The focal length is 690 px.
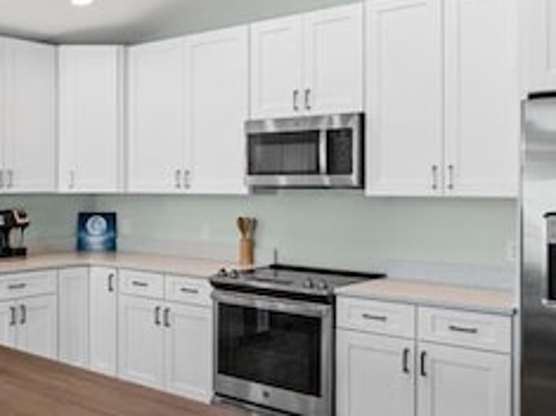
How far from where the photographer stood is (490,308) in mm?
3235

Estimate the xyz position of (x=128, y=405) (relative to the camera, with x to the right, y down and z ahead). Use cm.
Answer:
(-43, 57, 194)

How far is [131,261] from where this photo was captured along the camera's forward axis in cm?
464

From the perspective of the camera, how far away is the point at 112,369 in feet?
14.6

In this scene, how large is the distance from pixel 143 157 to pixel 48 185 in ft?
2.38

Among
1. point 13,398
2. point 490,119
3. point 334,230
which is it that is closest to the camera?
point 13,398

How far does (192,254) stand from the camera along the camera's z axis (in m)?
4.88

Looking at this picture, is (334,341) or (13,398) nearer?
(13,398)

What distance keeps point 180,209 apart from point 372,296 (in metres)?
1.86

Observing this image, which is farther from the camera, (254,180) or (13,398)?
(254,180)

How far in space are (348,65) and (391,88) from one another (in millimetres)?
278

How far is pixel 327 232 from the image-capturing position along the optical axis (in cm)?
434

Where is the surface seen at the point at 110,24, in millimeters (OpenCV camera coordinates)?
(-1213, -1313, 4771)

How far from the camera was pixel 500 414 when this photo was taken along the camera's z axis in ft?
10.7

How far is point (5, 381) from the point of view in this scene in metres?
2.07

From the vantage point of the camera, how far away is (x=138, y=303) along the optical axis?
434 cm

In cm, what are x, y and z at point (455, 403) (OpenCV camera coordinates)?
(76, 87, 334)

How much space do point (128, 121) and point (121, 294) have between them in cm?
121

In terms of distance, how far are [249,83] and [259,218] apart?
91 cm

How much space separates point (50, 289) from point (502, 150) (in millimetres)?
2775

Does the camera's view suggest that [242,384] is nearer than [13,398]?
No

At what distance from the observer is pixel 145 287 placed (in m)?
4.31

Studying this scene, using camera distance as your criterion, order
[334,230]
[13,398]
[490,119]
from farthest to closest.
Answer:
[334,230] > [490,119] > [13,398]
